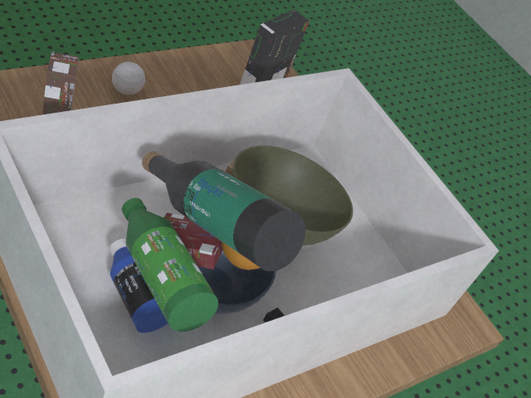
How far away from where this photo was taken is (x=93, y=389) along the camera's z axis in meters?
0.821

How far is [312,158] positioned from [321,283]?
0.272m

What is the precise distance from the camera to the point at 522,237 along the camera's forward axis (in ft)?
9.383

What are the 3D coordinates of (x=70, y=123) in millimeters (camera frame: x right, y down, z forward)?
(-263, -101, 1038)

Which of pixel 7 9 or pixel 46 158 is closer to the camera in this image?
pixel 46 158

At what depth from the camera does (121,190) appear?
119.5cm

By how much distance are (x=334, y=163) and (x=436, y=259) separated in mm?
268

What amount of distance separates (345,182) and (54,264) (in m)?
0.612

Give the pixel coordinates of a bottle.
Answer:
[231, 211]

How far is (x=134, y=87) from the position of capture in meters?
1.315

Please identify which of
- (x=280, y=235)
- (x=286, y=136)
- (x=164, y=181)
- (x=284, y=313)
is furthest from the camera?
(x=286, y=136)

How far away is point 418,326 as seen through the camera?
119.0 centimetres

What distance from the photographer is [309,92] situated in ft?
4.143

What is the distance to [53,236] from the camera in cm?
110.1

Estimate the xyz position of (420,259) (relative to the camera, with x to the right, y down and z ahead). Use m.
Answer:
(0.245, 0.095, 1.222)

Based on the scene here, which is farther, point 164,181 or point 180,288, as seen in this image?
point 164,181

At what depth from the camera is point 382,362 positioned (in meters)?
1.125

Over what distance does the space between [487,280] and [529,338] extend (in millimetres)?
239
